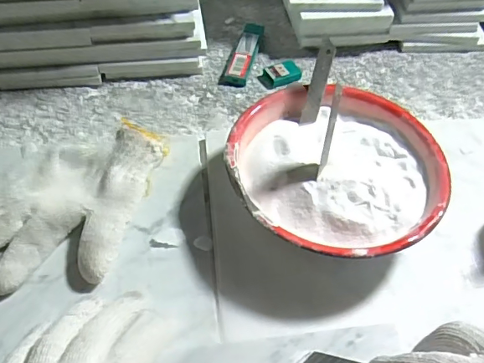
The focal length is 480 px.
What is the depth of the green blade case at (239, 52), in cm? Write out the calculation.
Edges: (253, 23), (231, 86)
Physical span ≈ 7.4 cm
Apparent span = sqrt((253 - 231)^2 + (86 - 23)^2) = 67 px
Depth = focal length * physical span / apparent span = 480 * 7.4 / 67 = 53.0 cm
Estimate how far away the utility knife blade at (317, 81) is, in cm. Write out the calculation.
Edges: (329, 39), (306, 124)
Physical span ≈ 7.5 cm
Apparent span = sqrt((329 - 306)^2 + (124 - 39)^2) = 88 px
Depth = focal length * physical span / apparent span = 480 * 7.5 / 88 = 40.9 cm
